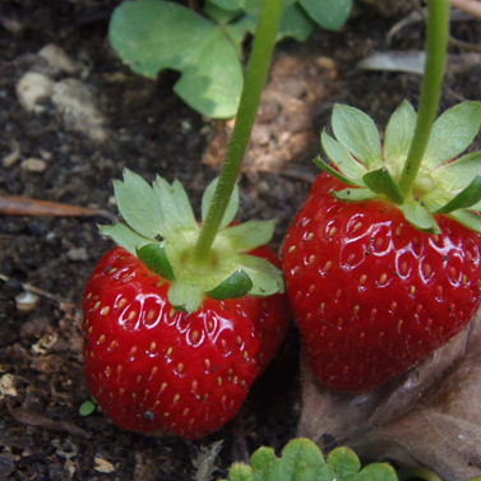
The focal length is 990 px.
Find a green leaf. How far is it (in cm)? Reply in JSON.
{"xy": [180, 52], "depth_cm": 18.1}
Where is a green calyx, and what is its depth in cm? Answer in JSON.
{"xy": [433, 174], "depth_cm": 13.5}
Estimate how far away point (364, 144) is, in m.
0.136
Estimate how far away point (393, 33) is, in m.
0.192
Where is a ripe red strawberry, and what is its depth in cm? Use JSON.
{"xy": [389, 246], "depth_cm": 13.3}
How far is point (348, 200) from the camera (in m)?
0.134
